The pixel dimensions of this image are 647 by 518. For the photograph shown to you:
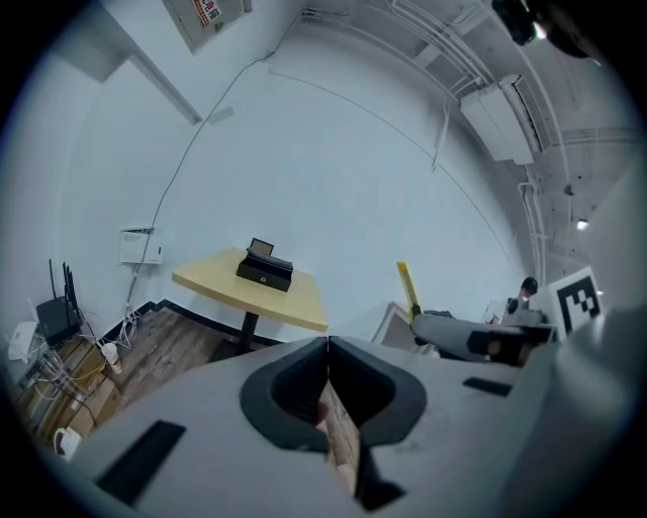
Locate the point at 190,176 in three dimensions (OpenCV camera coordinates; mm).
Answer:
(-927, -575, 778)

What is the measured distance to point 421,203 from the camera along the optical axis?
3.785 feet

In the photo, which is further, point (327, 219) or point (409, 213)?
point (409, 213)

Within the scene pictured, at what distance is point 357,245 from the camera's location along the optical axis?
1120mm

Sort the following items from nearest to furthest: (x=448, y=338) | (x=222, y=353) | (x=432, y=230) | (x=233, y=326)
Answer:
(x=448, y=338) < (x=222, y=353) < (x=233, y=326) < (x=432, y=230)

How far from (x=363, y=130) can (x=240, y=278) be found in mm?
1304

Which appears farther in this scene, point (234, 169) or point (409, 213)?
point (409, 213)

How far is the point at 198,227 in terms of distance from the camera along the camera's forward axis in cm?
87.0

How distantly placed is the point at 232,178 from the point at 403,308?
1676 mm

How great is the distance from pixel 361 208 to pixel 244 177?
84.3 cm

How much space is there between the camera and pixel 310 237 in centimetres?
104.5

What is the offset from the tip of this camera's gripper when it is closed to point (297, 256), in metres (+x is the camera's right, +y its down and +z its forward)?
(-0.194, -0.074, 0.946)

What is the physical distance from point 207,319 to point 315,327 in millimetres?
1043

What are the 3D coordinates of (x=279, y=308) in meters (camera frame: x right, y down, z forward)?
(-0.159, 0.173, 0.515)

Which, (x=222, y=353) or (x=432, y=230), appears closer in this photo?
(x=222, y=353)

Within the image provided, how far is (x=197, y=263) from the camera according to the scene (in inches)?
20.57

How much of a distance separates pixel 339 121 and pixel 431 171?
0.92m

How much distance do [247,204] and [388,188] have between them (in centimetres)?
104.0

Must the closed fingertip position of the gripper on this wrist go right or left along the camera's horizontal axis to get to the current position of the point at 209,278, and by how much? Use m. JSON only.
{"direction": "left", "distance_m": 0.422}

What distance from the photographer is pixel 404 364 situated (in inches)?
2.39

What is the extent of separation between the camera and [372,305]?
1.26 m

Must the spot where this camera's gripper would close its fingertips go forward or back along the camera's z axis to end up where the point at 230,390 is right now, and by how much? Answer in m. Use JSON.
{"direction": "back", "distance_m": 0.065}

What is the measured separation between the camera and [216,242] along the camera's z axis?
0.92 metres

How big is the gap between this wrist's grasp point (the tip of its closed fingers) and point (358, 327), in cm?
133.5

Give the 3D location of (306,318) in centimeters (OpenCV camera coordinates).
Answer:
(-6.3, 21.0, 52.3)

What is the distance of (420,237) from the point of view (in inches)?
47.86

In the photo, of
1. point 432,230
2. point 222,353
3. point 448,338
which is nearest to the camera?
point 448,338
